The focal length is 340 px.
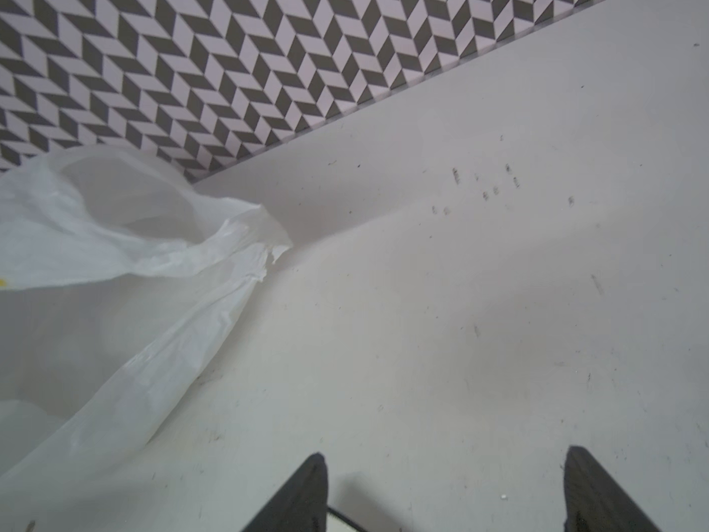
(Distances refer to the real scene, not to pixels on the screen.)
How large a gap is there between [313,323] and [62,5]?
38.0cm

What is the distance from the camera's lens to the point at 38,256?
9.30 inches

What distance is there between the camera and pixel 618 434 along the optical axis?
0.176 m

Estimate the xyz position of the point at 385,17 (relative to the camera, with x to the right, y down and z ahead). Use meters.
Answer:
(0.037, -0.264, 0.386)

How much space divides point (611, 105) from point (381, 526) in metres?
0.370

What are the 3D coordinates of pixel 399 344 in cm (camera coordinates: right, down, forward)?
(3.7, 5.8, 26.7)

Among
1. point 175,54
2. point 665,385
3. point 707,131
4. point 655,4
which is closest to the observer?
point 665,385

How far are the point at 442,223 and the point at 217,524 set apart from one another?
0.282m

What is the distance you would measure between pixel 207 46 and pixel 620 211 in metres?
0.448

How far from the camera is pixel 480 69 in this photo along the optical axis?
368mm

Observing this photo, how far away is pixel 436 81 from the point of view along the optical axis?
1.282ft

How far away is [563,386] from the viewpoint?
200mm

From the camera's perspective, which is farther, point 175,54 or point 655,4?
point 175,54

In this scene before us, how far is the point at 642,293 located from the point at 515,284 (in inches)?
3.27

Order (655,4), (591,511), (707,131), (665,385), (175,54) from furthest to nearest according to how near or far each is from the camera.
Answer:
(175,54) → (655,4) → (707,131) → (665,385) → (591,511)

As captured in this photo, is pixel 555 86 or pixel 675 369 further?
pixel 555 86

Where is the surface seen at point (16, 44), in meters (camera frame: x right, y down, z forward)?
(-0.333, -0.210, 0.414)

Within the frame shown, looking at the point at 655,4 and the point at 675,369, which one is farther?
the point at 655,4

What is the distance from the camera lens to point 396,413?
24.4 cm

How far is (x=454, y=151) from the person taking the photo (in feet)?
1.090

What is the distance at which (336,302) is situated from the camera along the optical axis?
1.027 ft

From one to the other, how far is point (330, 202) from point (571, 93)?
0.264 meters

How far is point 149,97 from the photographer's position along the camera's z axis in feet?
1.496
